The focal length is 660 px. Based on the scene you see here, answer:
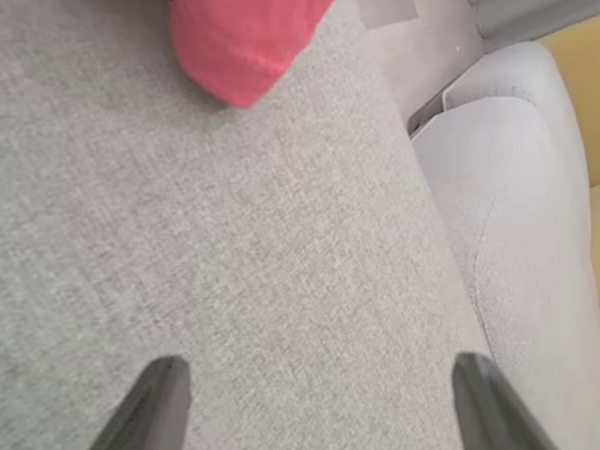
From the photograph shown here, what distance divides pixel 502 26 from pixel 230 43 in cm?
367.0

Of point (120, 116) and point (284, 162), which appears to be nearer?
point (120, 116)

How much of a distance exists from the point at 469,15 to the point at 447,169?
2651mm

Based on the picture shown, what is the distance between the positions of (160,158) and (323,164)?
9.1 centimetres

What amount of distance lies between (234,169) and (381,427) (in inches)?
3.95

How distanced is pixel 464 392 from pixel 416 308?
195 mm

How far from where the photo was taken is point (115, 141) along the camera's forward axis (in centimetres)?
15.7

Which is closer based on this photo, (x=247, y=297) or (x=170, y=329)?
(x=170, y=329)

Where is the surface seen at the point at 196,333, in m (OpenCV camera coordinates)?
(-0.025, 0.026, 0.159)

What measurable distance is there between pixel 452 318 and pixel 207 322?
0.199 m

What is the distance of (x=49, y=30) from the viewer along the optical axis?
15.1cm

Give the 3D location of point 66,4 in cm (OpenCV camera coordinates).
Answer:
(-5.2, -4.9, 15.8)

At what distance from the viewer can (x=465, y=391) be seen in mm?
95

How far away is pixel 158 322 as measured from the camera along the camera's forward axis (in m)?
0.149

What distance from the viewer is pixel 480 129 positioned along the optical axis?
4.096ft

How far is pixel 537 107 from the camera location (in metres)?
1.607

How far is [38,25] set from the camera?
0.488 feet

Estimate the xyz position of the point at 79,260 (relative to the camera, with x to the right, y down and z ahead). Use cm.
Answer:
(-4.5, 0.7, 13.7)

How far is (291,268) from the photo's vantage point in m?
0.203

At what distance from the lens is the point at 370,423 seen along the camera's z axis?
216 mm

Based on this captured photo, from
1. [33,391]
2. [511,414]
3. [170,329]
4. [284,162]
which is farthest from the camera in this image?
[284,162]

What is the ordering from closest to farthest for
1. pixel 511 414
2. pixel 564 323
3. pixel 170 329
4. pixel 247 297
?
pixel 511 414, pixel 170 329, pixel 247 297, pixel 564 323

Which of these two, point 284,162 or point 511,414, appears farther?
point 284,162
